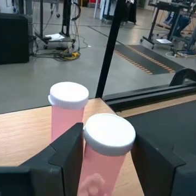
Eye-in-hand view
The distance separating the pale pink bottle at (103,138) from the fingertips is 26 mm.
